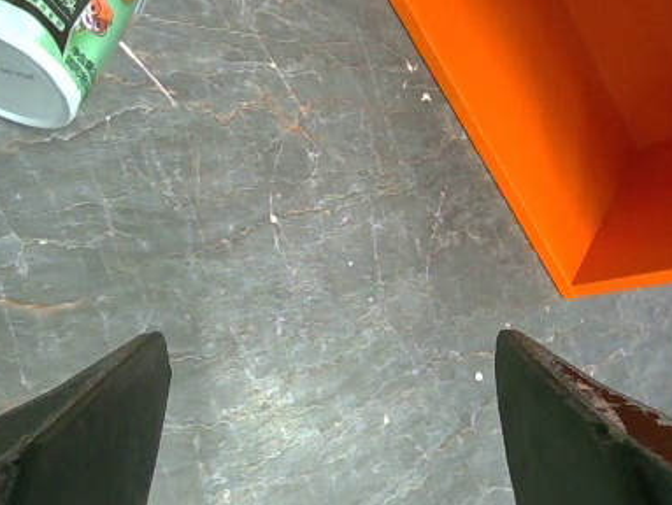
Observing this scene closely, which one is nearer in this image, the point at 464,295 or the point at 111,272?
the point at 111,272

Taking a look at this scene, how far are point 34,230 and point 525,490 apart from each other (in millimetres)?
244

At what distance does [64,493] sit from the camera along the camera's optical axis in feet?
0.303

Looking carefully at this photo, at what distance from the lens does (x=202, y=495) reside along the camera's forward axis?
323 mm

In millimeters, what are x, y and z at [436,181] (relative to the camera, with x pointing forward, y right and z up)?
(485, 71, 50)

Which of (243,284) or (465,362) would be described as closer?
(243,284)

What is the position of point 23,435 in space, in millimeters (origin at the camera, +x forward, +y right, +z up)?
(90, -41, -24)

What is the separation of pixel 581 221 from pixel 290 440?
352mm

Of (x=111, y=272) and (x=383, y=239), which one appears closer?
(x=111, y=272)

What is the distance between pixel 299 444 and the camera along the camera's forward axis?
366 mm

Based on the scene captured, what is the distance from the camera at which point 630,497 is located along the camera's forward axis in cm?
7.6

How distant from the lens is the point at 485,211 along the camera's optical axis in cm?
52.0

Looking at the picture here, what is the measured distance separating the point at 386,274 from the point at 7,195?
228mm

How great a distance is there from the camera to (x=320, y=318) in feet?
1.288

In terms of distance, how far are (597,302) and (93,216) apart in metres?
0.459

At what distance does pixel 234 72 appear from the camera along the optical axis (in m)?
0.383

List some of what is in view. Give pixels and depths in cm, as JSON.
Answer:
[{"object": "green-labelled can", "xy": [32, 4], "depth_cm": 24.4}, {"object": "grey worktop", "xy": [295, 220], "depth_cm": 39.4}]

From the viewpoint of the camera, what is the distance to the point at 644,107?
2.189 feet
